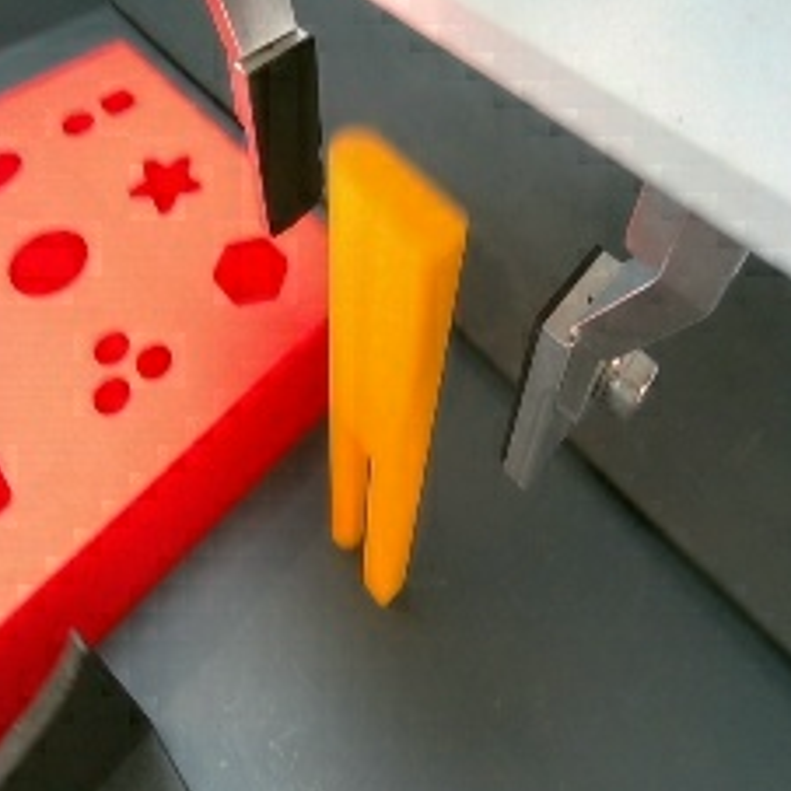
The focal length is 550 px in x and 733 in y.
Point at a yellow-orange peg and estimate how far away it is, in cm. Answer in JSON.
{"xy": [397, 239], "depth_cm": 12.5}
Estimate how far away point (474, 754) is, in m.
0.215
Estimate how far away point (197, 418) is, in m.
0.219
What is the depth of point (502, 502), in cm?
26.6
